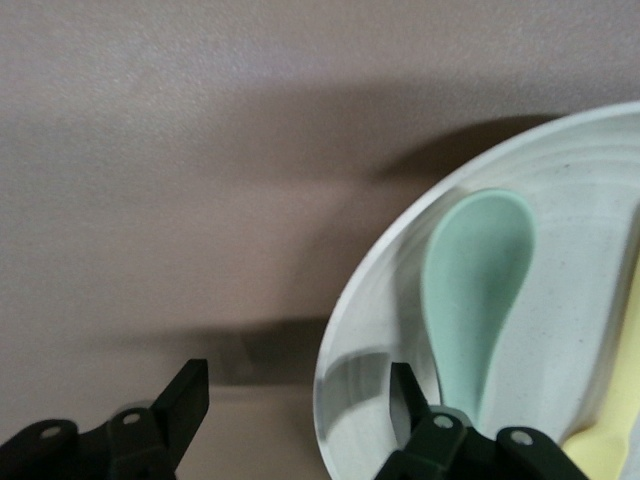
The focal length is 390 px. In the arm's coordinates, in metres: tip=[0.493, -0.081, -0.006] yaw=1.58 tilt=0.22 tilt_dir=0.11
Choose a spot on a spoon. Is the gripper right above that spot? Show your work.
Spoon: at (478, 252)
Spot straight below the gripper: (298, 390)
Offset right in the image ≈ 0.067 m
Offset up in the image ≈ 0.063 m
Image right, in the arm's axes = (cos(yaw), sin(yaw)) = (cos(1.58), sin(1.58)) = (-0.009, 1.000)
Image up, in the arm's axes = (-sin(yaw), cos(yaw)) = (-1.000, -0.009)
Move = offset right × image right + offset up × image up = 0.067 × (-0.009, 1.000) + 0.063 × (-1.000, -0.009) = (-0.064, 0.066) m
Goal = tip + move = (0.493, -0.081) + (-0.064, 0.066) = (0.429, -0.015) m
Distance to move = √((-0.064)² + 0.066²) = 0.092 m
Lined up (within 0.02 m)? 0.092 ≥ 0.02, so no
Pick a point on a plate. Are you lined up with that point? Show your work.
Plate: at (574, 165)
Spot straight below the gripper: (298, 390)
Offset right in the image ≈ 0.099 m
Offset up in the image ≈ 0.093 m
Image right, in the arm's axes = (cos(yaw), sin(yaw)) = (cos(1.58), sin(1.58)) = (-0.009, 1.000)
Image up, in the arm's axes = (-sin(yaw), cos(yaw)) = (-1.000, -0.009)
Move = offset right × image right + offset up × image up = 0.099 × (-0.009, 1.000) + 0.093 × (-1.000, -0.009) = (-0.094, 0.098) m
Goal = tip + move = (0.493, -0.081) + (-0.094, 0.098) = (0.399, 0.017) m
Distance to move = √((-0.094)² + 0.098²) = 0.136 m
Lined up (within 0.02 m)? 0.136 ≥ 0.02, so no
